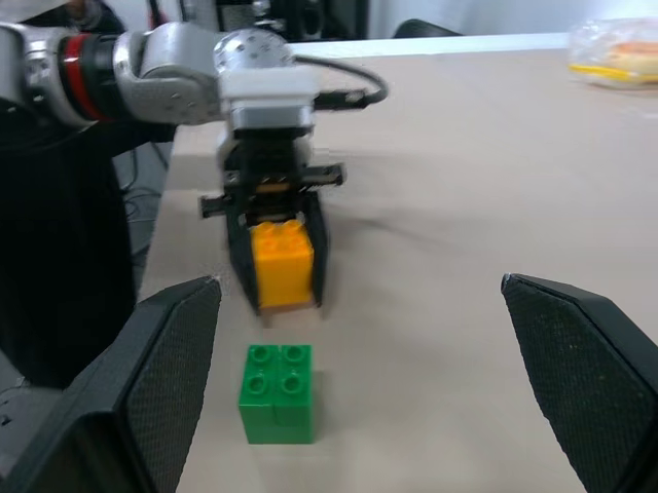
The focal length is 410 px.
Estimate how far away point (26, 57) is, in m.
0.263
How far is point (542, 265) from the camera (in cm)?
27.1
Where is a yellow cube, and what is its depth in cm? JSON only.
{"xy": [279, 263], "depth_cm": 22.7}
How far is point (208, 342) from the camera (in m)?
0.092
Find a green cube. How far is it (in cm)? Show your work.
Position in the image: (275, 392)
Endpoints: (276, 345), (276, 443)
Size in the image = 443 - 345 = 98 px
Physical size ~ 4.4 cm
Depth = focal length * physical size / size in the image = 410 * 4.4 / 98 = 18.4 cm
